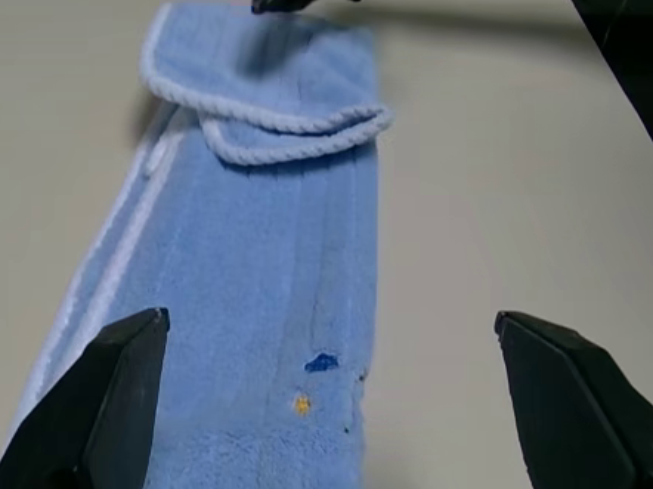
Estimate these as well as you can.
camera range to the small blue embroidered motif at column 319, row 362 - 19 centimetres
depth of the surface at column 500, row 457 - 18 centimetres
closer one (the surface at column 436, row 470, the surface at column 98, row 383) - the surface at column 98, row 383
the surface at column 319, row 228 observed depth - 24 centimetres
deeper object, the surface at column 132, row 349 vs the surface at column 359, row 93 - the surface at column 359, row 93
